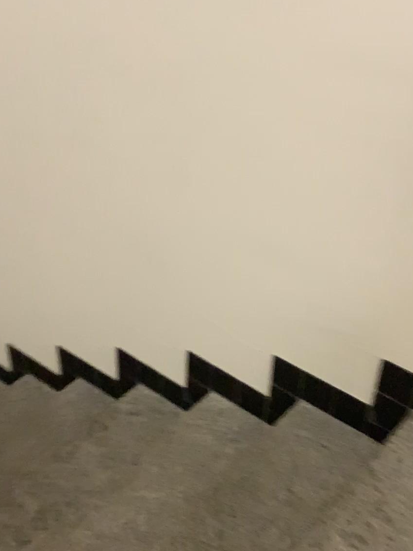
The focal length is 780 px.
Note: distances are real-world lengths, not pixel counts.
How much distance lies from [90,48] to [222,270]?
2.08ft

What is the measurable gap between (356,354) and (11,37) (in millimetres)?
1237

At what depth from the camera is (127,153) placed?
2060 mm

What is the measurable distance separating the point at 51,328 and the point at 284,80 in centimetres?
140

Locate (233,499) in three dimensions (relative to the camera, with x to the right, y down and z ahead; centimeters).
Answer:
(6, 53, 178)

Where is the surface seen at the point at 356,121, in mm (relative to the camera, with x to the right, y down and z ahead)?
(302, -308, 1579)

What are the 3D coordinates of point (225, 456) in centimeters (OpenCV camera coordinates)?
(5, 48, 202)

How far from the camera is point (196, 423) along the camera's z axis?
2211 mm

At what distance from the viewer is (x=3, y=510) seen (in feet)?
6.90

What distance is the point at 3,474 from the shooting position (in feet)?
7.55

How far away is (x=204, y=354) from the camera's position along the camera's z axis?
7.28ft

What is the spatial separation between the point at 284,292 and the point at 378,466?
49 cm

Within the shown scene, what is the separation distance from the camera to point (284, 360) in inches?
79.6

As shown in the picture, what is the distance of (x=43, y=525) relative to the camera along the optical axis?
1963mm

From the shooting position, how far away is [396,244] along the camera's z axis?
5.41ft

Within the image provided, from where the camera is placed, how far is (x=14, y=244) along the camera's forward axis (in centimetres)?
261
